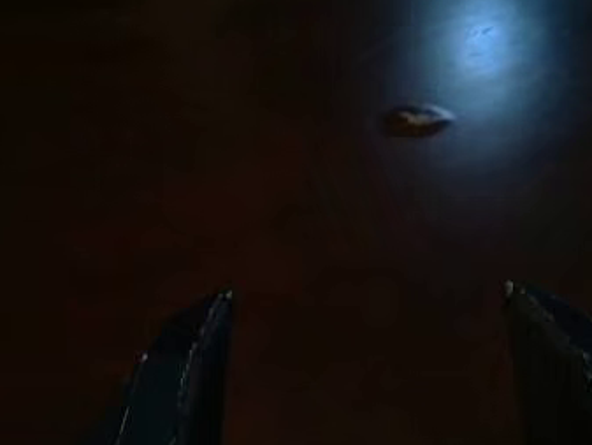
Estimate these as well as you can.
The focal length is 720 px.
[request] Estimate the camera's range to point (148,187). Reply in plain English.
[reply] Close to 28.1 cm.
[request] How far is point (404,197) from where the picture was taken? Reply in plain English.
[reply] I'd say 25.6 cm.
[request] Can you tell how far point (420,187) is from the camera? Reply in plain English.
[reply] The depth is 25.8 cm.
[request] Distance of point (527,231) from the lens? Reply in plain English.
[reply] Roughly 23.8 cm.
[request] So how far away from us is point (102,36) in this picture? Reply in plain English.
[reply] The camera is 35.7 cm from point (102,36).
